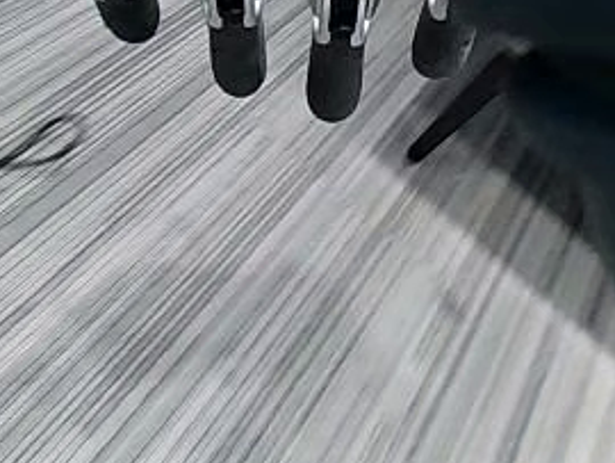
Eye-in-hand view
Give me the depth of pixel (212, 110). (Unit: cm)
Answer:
approx. 85 cm
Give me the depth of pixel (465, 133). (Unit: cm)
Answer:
approx. 105 cm
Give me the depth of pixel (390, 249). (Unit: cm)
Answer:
approx. 87 cm
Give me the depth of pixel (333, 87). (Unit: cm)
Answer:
approx. 17 cm
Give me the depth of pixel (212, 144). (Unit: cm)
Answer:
approx. 82 cm
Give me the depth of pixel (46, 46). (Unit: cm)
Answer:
approx. 79 cm
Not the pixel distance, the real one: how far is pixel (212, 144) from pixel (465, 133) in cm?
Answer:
approx. 41 cm
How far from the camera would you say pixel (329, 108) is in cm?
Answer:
approx. 18 cm
